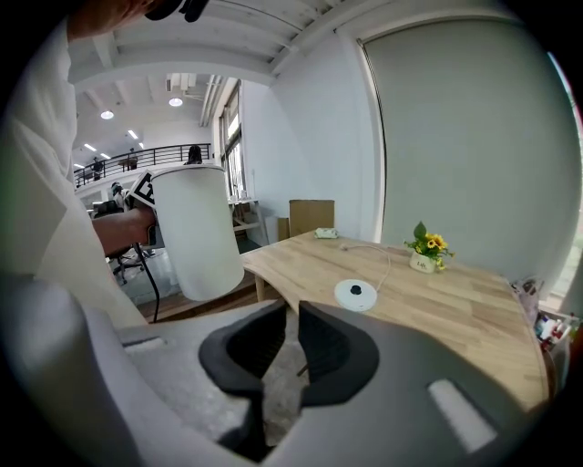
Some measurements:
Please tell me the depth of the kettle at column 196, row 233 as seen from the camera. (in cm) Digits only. 18.5
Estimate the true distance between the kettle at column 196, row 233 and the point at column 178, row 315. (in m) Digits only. 1.385
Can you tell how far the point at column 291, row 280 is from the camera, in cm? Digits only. 54.8
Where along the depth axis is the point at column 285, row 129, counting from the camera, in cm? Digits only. 139.6
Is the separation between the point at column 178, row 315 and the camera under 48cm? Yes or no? no
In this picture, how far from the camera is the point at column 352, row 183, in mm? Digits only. 976
